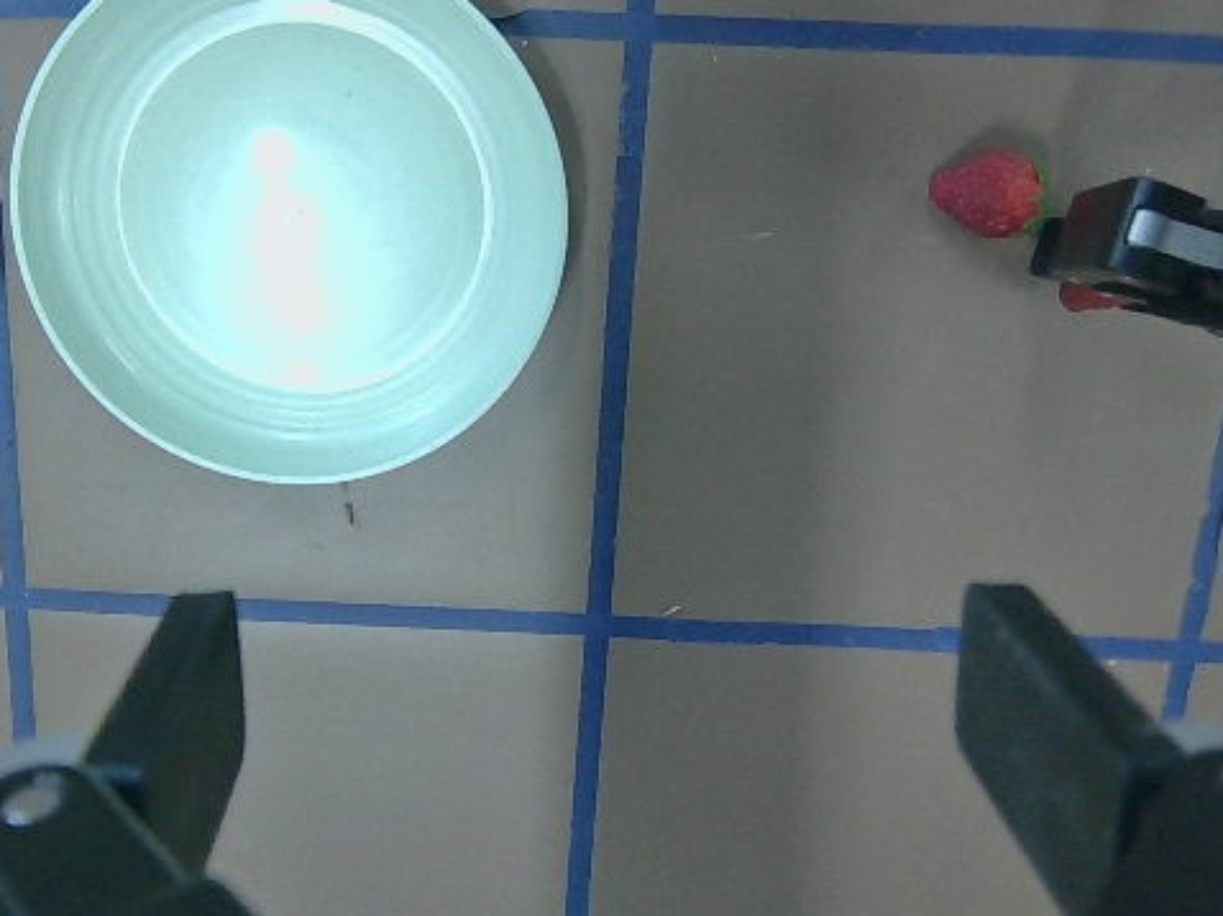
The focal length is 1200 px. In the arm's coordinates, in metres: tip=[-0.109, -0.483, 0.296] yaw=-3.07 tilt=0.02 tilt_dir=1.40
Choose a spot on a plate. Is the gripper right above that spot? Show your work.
Plate: at (290, 198)
Where the gripper would land: (565, 256)
Offset right in the picture: about -0.100 m
Offset up in the picture: about 0.021 m
Picture right, in the arm's axes = (cos(yaw), sin(yaw)) = (cos(-3.07), sin(-3.07)) = (-0.997, -0.072)
Picture up, in the arm's axes = (-sin(yaw), cos(yaw)) = (0.072, -0.997)
Move = offset right * picture right + offset up * picture up = -0.100 * (-0.997, -0.072) + 0.021 * (0.072, -0.997) = (0.101, -0.014) m
Goal = tip + move = (-0.109, -0.483) + (0.101, -0.014) = (-0.008, -0.497) m
Distance to move = sqrt(0.101^2 + (-0.014)^2) = 0.102 m
Lined up (within 0.02 m)? 0.102 >= 0.02, so no
